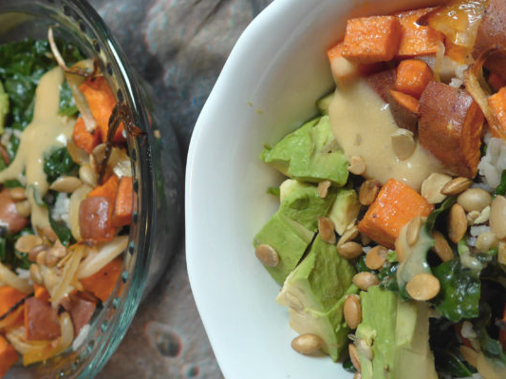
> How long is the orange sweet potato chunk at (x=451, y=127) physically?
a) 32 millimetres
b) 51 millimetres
a
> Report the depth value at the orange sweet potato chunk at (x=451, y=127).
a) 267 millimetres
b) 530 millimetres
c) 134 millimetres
a
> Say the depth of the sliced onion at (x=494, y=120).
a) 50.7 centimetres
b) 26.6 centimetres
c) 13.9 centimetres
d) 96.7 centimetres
b
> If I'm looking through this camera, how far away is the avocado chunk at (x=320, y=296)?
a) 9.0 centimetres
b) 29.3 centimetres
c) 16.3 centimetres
b
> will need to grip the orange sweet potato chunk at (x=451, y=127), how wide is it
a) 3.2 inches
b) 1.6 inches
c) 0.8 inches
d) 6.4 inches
c
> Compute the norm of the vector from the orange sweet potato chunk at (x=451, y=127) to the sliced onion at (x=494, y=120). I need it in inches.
0.5 inches.
